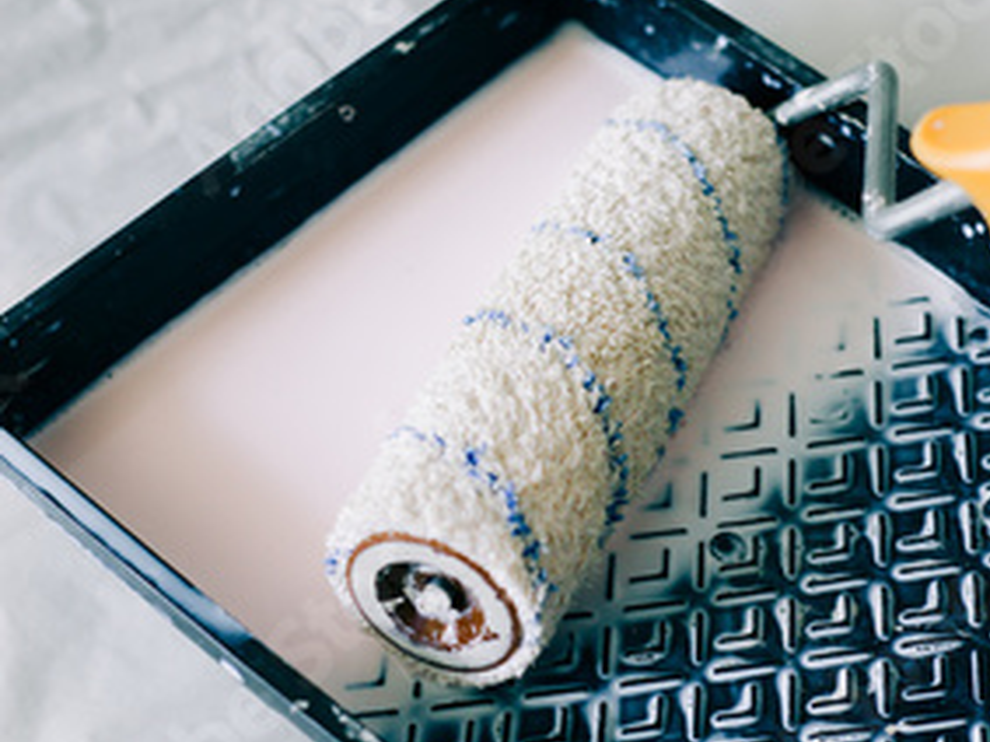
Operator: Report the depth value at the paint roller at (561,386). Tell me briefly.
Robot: Seen from the camera, the paint roller at (561,386) lies at a depth of 85.5 centimeters.
